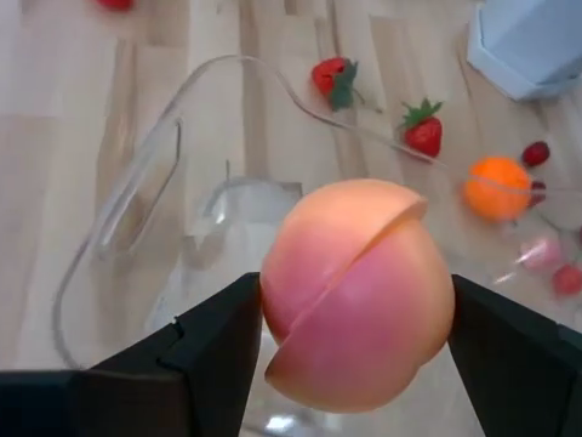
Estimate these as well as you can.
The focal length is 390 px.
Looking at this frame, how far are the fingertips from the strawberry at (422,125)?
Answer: It's 25.1 cm.
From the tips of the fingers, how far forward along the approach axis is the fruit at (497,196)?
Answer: 20.2 cm.
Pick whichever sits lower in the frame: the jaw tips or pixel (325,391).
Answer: In the frame, pixel (325,391) appears lower than the jaw tips.
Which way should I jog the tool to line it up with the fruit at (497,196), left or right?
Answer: The answer is right.
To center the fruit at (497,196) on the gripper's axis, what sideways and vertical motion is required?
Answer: Shift 13.3 cm right and 3.1 cm down.
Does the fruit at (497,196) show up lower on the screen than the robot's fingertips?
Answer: No.
